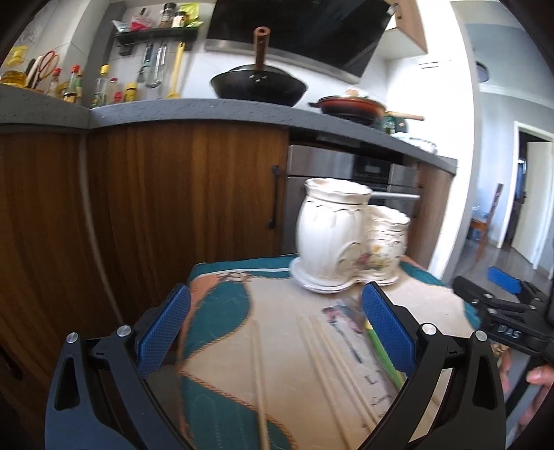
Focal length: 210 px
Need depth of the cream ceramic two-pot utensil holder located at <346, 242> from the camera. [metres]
0.246 metres

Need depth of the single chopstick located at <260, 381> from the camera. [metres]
0.157 metres

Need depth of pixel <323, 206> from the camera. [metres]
0.247 metres

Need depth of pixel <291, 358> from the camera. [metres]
0.186 metres

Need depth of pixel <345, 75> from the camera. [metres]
0.966 metres

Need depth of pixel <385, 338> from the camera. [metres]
0.078 metres

